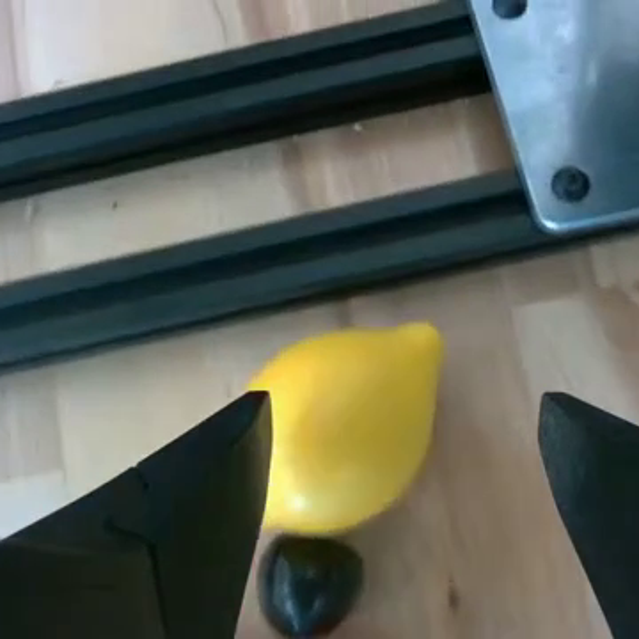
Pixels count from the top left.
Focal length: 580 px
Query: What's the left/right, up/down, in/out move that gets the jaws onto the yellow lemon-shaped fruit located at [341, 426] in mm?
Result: Left: 17 mm / down: 13 mm / forward: 19 mm
